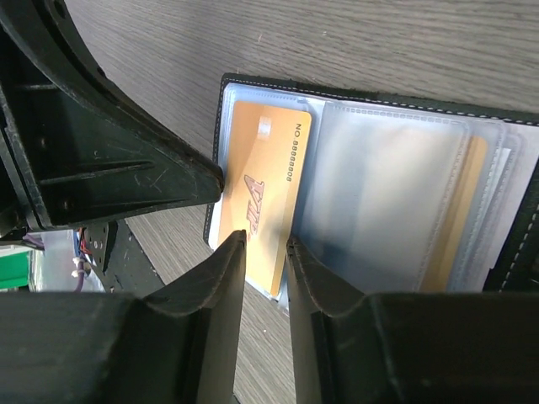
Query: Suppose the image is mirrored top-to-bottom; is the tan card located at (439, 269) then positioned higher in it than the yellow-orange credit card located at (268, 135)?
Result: yes
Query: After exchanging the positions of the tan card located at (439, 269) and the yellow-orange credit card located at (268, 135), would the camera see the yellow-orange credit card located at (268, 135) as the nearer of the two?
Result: yes
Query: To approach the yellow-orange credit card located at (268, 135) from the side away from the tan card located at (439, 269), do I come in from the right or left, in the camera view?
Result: left
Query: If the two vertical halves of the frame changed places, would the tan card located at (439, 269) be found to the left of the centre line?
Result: yes
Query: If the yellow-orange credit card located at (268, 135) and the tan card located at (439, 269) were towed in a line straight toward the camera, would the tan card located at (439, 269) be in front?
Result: yes
